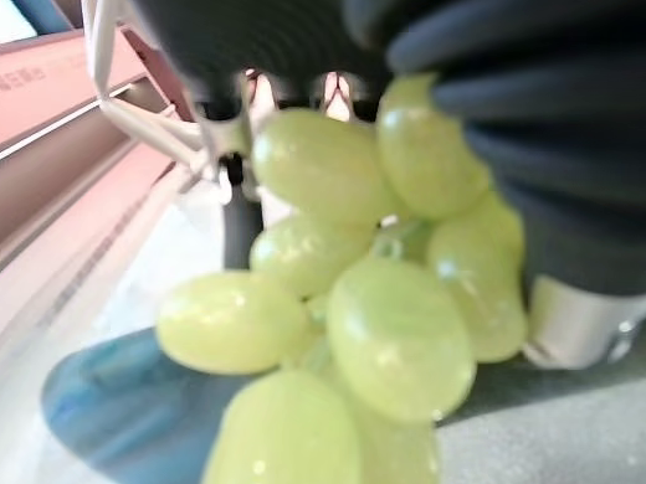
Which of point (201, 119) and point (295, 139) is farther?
point (201, 119)

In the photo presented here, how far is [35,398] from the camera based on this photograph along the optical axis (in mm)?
171

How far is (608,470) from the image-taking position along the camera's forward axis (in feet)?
0.25

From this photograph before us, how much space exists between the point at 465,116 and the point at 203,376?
0.13m

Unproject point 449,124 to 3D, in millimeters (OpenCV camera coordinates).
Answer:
(24, -22, 76)

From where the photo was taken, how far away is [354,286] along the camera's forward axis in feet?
0.26

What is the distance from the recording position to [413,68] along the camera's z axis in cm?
6.5

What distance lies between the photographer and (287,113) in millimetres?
95

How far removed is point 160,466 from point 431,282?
4.75 inches

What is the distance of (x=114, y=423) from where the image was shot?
0.14m

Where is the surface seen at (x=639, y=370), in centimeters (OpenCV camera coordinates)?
(8.4, 3.4, 9.8)

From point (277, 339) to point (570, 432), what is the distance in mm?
70

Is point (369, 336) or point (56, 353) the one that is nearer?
point (369, 336)

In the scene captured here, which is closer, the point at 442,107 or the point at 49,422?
the point at 442,107

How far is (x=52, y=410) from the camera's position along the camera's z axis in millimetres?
157

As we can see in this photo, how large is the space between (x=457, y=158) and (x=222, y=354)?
0.07m

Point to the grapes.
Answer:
(354, 361)

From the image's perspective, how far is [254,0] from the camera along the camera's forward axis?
2.62 inches
